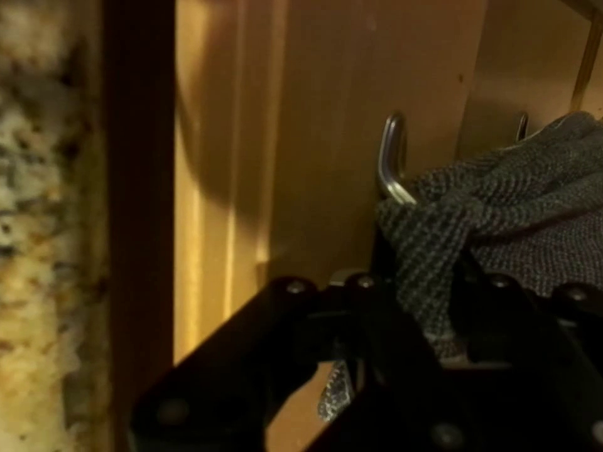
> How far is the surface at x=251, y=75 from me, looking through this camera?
About 0.117 meters.
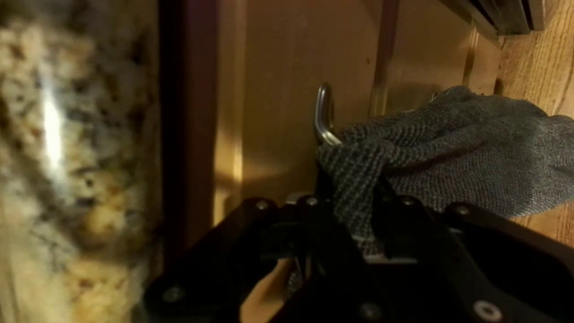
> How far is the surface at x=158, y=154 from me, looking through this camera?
About 0.087 meters.
